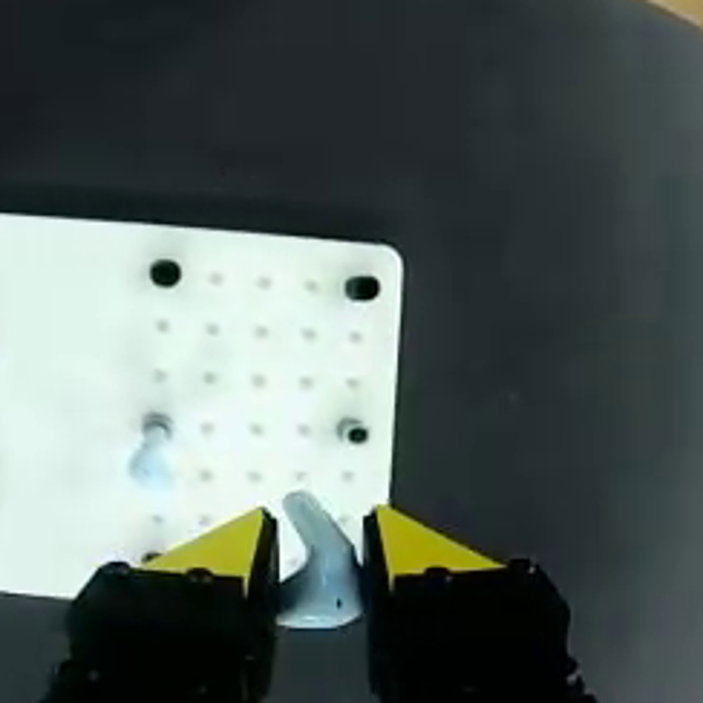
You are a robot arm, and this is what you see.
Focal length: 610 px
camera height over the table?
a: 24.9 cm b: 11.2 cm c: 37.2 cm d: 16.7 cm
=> a
